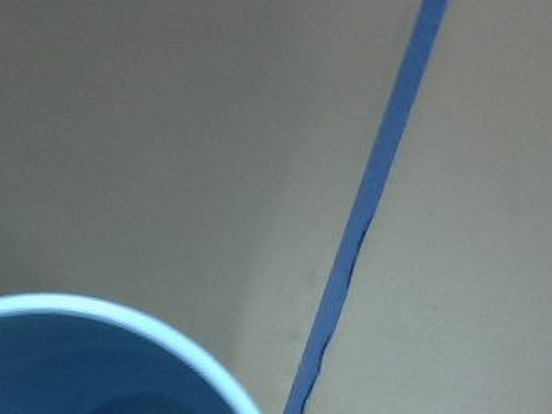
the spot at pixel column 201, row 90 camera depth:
21.0cm
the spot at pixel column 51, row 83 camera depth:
18.7cm
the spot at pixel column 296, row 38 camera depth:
22.4cm
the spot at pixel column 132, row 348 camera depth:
18.5cm
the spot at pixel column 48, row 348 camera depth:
16.7cm
